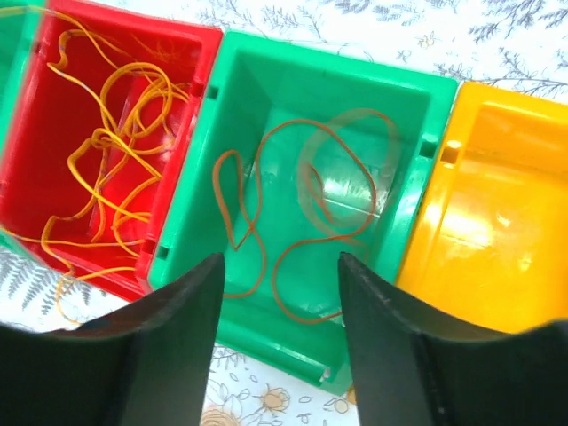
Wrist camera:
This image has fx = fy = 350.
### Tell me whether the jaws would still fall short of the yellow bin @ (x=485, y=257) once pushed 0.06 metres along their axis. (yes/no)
no

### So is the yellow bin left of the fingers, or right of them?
For the yellow bin, it's right.

